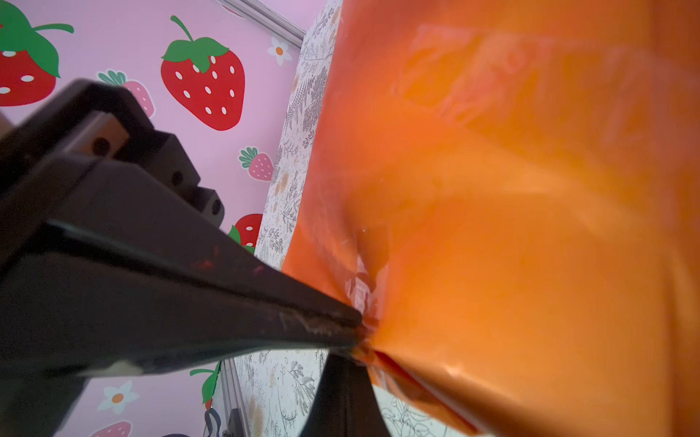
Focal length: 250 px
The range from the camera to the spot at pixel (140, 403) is 540mm.
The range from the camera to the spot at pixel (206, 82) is 559mm.
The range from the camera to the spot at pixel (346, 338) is 75mm.
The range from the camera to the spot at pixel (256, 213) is 631mm.
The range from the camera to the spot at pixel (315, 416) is 60mm.
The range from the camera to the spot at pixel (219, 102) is 574mm.
